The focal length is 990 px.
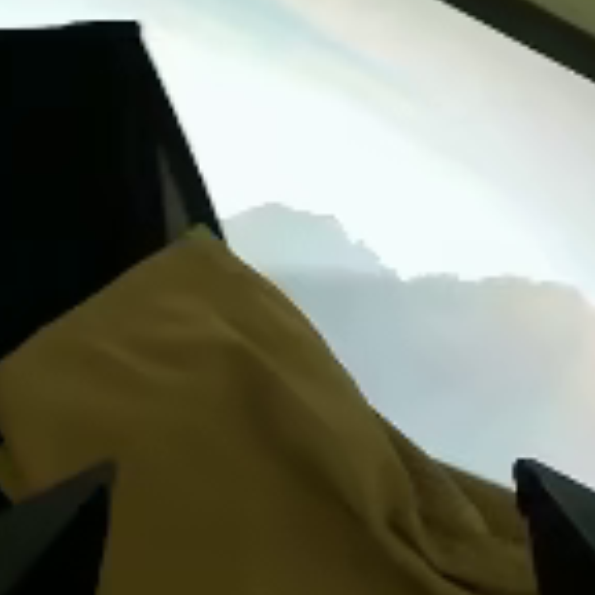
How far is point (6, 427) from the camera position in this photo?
44.3cm

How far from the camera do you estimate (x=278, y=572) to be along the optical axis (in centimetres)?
44.8

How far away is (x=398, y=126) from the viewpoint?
64.6cm

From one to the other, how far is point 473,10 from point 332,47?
0.426ft

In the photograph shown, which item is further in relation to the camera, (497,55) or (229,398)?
(497,55)

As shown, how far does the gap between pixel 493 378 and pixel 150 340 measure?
0.216m

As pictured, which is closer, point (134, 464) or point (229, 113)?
point (134, 464)

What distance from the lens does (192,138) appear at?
0.597 metres

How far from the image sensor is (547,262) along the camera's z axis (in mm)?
630

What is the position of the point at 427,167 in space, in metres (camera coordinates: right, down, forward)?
(0.083, -0.083, 0.638)

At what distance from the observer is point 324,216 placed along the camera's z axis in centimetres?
59.9

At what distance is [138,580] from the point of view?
42.4 centimetres

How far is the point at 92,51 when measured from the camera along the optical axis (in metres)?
0.585

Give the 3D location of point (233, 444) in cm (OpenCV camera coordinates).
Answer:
(-3.0, 6.8, 46.1)

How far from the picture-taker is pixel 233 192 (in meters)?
0.589

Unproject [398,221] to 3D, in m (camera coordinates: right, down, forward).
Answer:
(0.062, -0.047, 0.612)

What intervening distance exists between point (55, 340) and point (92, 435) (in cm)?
5.1

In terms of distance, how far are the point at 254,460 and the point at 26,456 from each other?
0.102 metres

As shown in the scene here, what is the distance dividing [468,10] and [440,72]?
0.251 feet

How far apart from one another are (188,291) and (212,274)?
16mm

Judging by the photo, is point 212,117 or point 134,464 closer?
point 134,464
